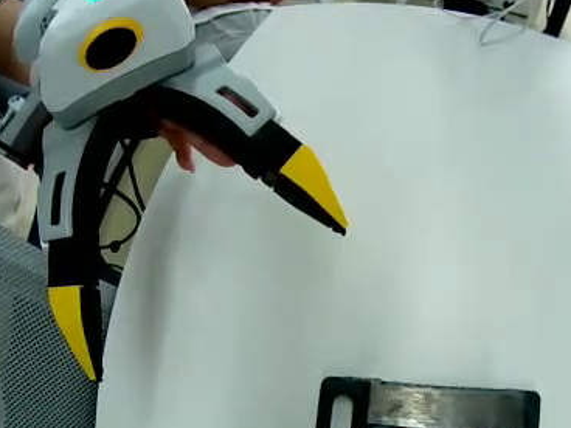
**Question:** From the camera, how far is the point at column 373, row 396?
(A) 9.0 cm (B) 13.0 cm (C) 18.9 cm (D) 6.2 cm
**Answer:** B

**Question:** What's the depth to the point at column 182, row 341?
(A) 21.2 cm (B) 42.5 cm (C) 85.0 cm
**Answer:** A

**Question:** please estimate depth for the point at column 185, row 61
(A) 15.0 cm (B) 9.1 cm
**Answer:** A

**Question:** Could you estimate how far the point at column 342, row 51 is from the camera?
(A) 63.6 cm (B) 35.7 cm (C) 20.0 cm
**Answer:** B

**Question:** The point at column 258, row 349 is how far from the camera?
(A) 19.7 cm (B) 9.3 cm
**Answer:** A

